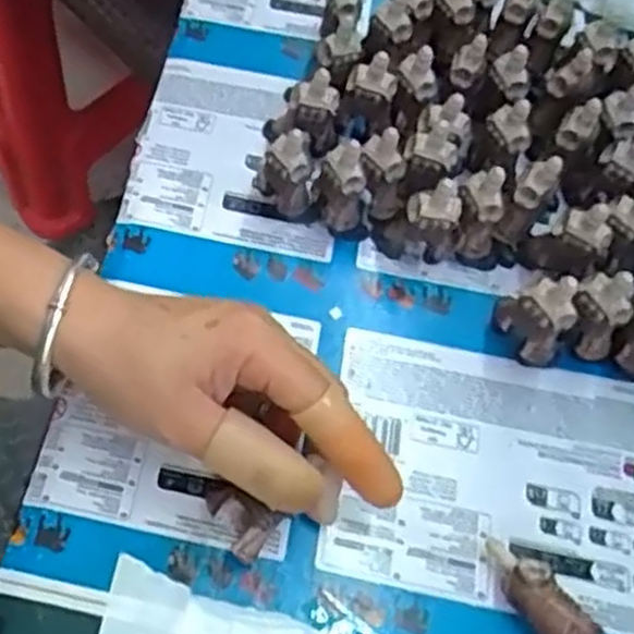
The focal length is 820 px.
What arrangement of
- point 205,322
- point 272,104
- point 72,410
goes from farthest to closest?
point 272,104 > point 72,410 > point 205,322

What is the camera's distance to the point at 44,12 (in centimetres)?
91.6

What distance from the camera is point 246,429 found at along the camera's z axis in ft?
1.027

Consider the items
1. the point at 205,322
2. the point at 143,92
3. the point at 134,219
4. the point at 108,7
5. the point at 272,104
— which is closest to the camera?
the point at 205,322

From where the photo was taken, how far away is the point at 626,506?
37.3cm

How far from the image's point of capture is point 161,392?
29.8cm

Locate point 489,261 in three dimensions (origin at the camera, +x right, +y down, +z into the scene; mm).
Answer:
(82, -28, 414)

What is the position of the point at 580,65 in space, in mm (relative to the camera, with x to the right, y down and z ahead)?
(124, -121, 409)

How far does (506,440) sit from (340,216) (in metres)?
0.124

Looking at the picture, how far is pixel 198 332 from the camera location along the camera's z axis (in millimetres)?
303

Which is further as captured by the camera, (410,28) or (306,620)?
(410,28)

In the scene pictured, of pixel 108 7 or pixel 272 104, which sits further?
pixel 108 7

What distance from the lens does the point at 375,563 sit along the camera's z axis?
34.8 centimetres

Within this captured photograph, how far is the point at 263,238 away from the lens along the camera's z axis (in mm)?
405

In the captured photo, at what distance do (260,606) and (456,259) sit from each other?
0.606 ft

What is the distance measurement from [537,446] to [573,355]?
1.84 inches

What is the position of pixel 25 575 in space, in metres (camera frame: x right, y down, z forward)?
(-0.117, 0.104, 0.323)

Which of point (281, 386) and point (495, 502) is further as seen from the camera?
point (495, 502)

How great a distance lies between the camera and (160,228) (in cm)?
39.7

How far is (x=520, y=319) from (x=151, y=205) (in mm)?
181

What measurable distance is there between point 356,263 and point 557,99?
5.02 inches

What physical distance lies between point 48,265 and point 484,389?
0.201 metres

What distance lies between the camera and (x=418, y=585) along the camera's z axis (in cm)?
34.8
